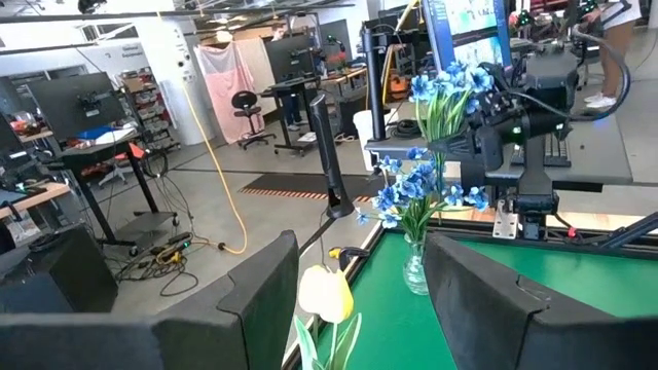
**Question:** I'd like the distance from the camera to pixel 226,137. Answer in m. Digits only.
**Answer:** 5.953

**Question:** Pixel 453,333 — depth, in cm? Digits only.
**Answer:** 8.4

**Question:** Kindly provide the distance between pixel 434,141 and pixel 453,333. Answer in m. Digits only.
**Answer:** 0.517

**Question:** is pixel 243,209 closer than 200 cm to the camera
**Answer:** No

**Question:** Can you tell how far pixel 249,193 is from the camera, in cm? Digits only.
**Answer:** 390.0

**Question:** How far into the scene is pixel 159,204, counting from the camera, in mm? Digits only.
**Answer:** 3966

